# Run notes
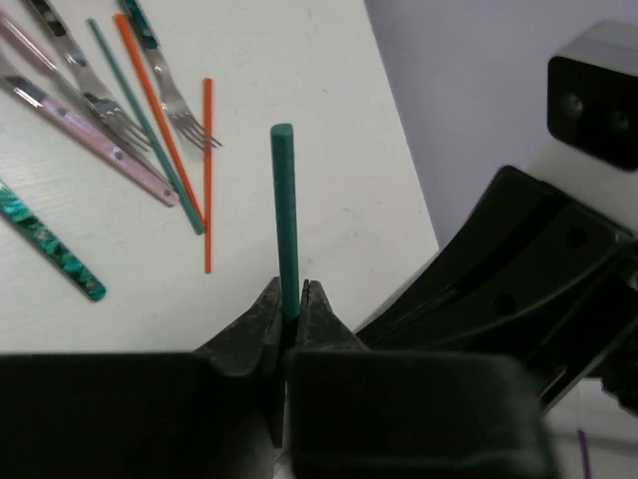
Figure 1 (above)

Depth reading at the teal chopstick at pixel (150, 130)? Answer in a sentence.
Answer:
It's 0.326 m away.
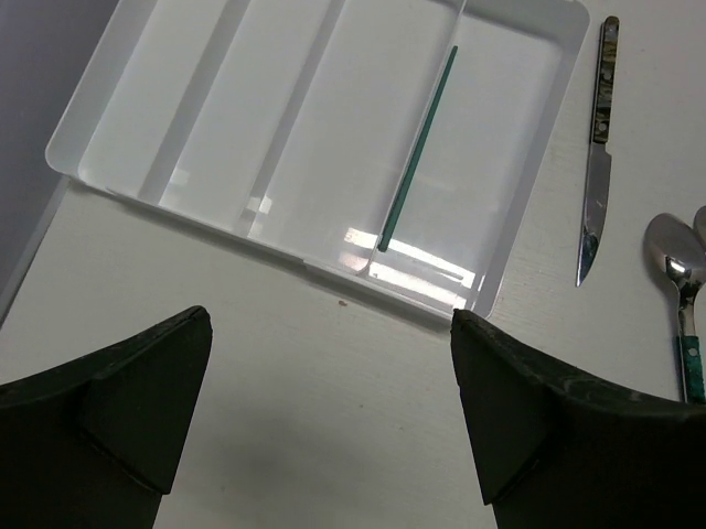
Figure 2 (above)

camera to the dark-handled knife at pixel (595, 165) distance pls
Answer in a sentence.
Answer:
I'd estimate 0.351 m.
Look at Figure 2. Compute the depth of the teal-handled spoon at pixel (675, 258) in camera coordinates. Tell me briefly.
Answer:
Around 0.332 m.
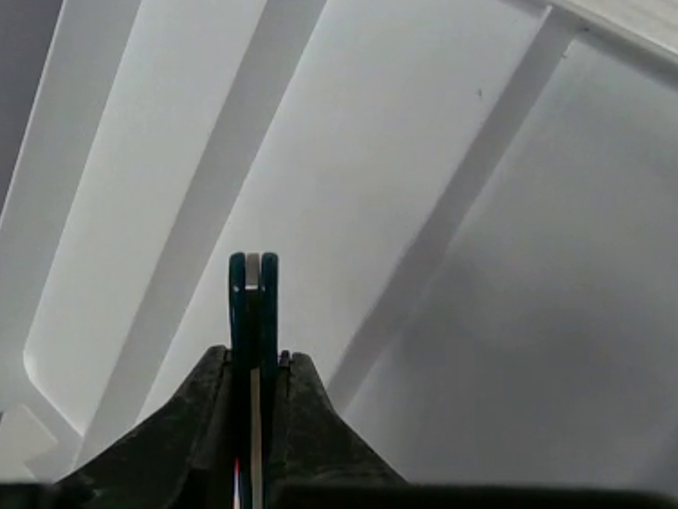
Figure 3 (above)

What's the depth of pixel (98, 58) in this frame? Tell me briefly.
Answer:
About 0.280 m.
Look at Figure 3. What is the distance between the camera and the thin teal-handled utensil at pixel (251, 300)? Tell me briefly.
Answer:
Roughly 0.124 m from the viewpoint.
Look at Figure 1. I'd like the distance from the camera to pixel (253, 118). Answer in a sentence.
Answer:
Its depth is about 0.417 m.
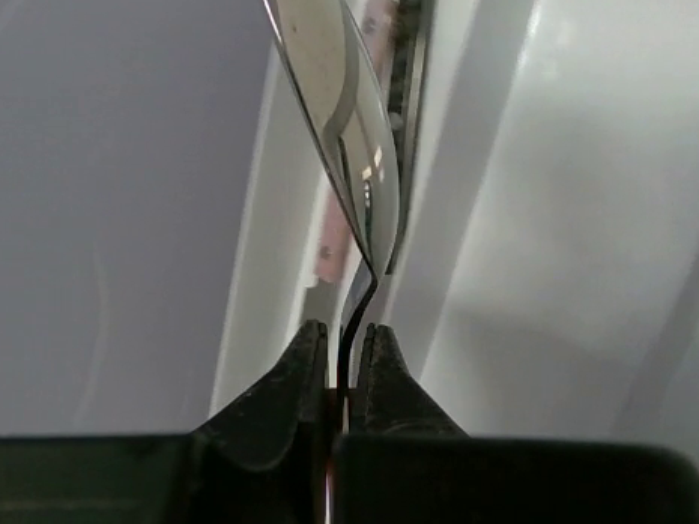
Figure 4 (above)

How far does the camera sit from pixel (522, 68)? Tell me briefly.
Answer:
About 0.189 m.
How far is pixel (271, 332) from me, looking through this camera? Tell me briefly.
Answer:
0.277 m or so.
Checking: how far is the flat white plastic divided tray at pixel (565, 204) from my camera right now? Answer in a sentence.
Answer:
The camera is 0.182 m from the flat white plastic divided tray at pixel (565, 204).
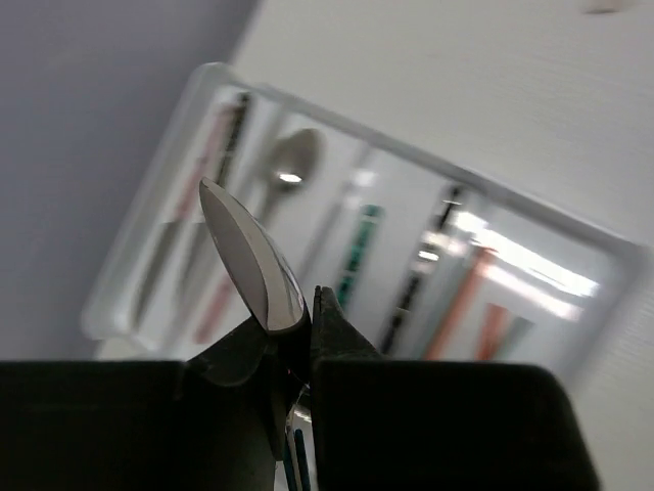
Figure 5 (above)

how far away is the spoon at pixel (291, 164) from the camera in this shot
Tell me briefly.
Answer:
Maybe 0.343 m.
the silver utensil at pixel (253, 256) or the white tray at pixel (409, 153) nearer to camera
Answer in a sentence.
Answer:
The silver utensil sits closer.
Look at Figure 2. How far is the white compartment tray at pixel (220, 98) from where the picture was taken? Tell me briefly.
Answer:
Maybe 0.365 m.
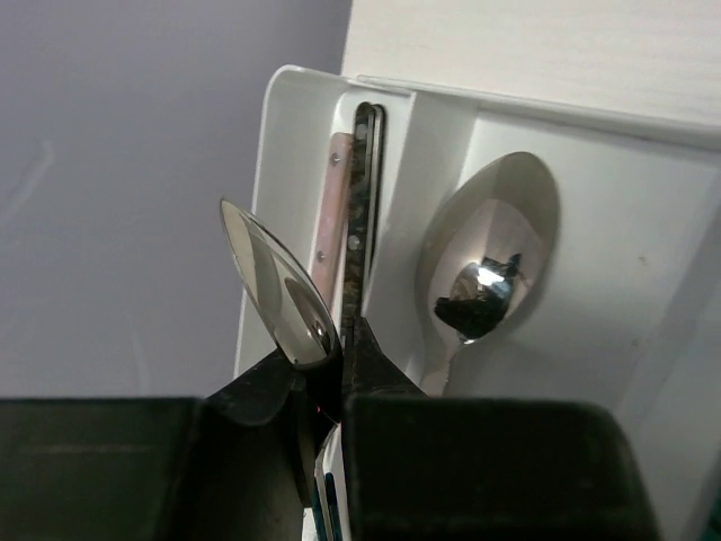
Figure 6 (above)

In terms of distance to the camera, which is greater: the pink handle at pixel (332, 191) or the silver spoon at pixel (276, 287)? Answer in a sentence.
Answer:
The pink handle, it's more distant.
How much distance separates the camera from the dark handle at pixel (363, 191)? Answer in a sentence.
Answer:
It's about 0.186 m away.
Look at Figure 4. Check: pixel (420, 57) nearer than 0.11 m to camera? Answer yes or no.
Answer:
No
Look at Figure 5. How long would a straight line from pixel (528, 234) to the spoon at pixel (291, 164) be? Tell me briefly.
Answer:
About 0.193 m apart.
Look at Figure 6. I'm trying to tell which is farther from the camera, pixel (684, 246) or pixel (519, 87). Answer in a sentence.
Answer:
Pixel (519, 87) sits farther back.
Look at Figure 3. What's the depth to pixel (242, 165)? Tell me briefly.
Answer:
Depth: 0.263 m.
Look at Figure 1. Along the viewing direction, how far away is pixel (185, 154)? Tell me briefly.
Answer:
Looks like 0.350 m.
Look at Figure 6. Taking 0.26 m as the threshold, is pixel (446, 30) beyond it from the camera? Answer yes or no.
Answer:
No
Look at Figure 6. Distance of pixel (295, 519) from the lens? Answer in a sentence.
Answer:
The camera is 0.076 m from pixel (295, 519).
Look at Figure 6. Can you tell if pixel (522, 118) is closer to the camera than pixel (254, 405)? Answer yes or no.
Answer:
No
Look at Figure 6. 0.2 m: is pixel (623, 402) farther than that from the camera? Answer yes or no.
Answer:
No
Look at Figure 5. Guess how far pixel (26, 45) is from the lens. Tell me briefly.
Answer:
Roughly 0.259 m.
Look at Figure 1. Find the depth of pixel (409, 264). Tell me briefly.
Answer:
Looks like 0.621 m.
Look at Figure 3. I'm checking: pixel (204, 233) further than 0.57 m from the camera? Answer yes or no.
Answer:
No
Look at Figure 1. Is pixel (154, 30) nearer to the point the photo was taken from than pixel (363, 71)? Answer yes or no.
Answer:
Yes
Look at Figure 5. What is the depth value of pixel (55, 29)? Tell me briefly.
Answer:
About 0.268 m from the camera.
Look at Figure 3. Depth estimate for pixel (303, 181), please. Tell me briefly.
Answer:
0.256 m.
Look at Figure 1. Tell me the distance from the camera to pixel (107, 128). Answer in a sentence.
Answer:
Its depth is about 0.299 m.
